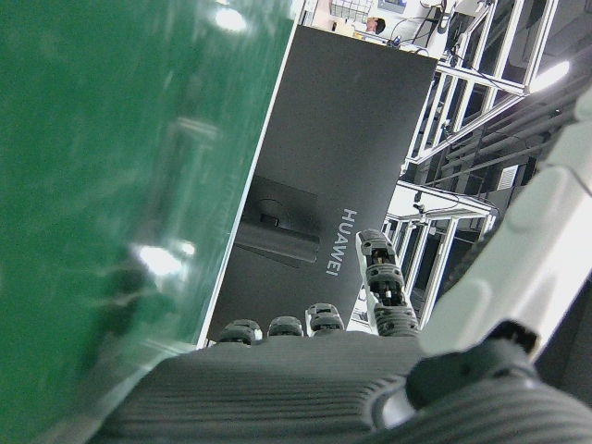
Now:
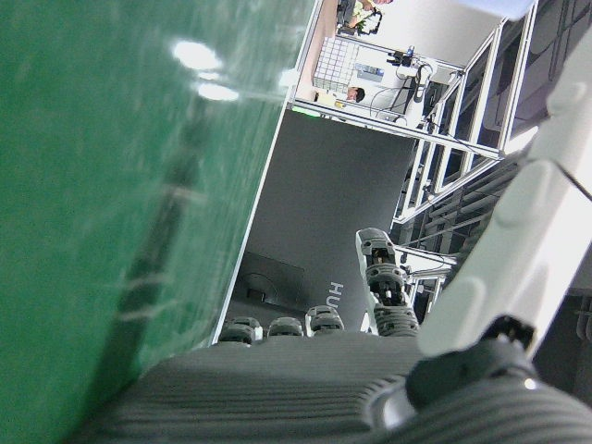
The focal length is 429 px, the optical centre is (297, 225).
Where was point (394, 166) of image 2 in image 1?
[414, 88]
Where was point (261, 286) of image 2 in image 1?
[274, 212]
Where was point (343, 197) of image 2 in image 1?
[360, 121]
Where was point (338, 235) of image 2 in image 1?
[353, 161]
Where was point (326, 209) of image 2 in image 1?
[341, 134]
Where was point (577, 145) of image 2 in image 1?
out of view
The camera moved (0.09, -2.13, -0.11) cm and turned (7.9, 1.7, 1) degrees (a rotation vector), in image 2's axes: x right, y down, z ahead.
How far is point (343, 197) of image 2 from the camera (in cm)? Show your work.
Same point in image 1: (360, 121)
Lens distortion: small
Without the rotation = (360, 121) rotated by (-7.9, -1.7, -1) degrees = (344, 181)
Parallax in y = 181 − 197 = -16 px
Pixels from centre = 181 − 225 = -44 px
Depth = (focal length × move down − pixels from centre × move ahead) ÷ parallax = (429 × (-2.13) − (-44) × (-0.11)) ÷ (-16) = (-913.77 − 4.84) ÷ (-16) = -918.61 ÷ (-16) = 57.4 cm
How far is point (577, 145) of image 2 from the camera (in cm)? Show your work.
Same point in image 1: out of view, so can't triangulate
Depth ≈ 7.6 cm
